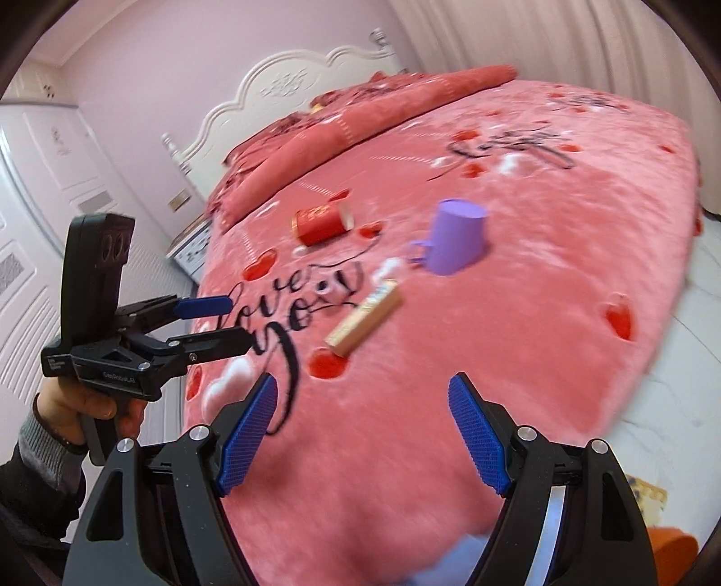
**Question:** Do you think the point at 346,537 or the point at 289,472 is closer to the camera?
**Answer:** the point at 346,537

**Question:** In three-dimensional space, how far apart are the point at 346,537 and the point at 377,361? (Unit: metres)
**Answer:** 0.161 m

**Question:** Find the depth of the point at 377,361. (Unit: metres)
**Answer:** 0.253 m

**Question:** Range to the point at 143,175? (Unit: metres)
**Answer:** 1.386 m

